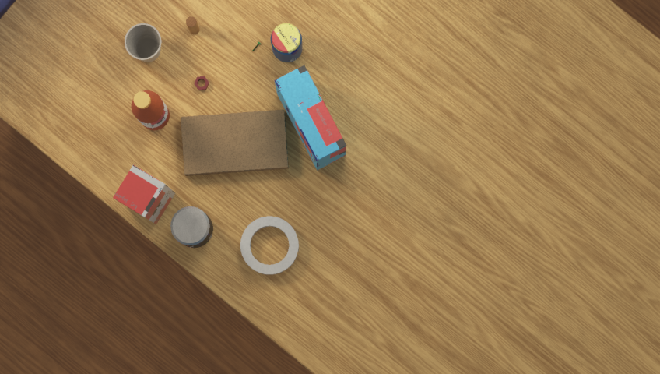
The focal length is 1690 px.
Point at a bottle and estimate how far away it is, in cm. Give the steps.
Position in the image: (150, 110)
Edges: (138, 120), (161, 99)
Span in pixels = √((161 − 138)² + (120 − 99)²) = 31 px
Actual span ≈ 5.8 cm
Depth = focal length × actual span ÷ span in pixels = 1690 × 5.8 ÷ 31 = 316.2 cm
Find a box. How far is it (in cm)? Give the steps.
Position in the image: (310, 118)
Edges: (294, 126), (327, 109)
Span in pixels = √((327 − 294)² + (126 − 109)²) = 37 px
Actual span ≈ 6.8 cm
Depth = focal length × actual span ÷ span in pixels = 1690 × 6.8 ÷ 37 = 310.6 cm
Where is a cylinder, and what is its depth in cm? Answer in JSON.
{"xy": [192, 25], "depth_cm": 324.8}
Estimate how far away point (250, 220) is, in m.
3.30
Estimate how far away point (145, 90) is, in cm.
317.9
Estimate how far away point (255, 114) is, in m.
3.29
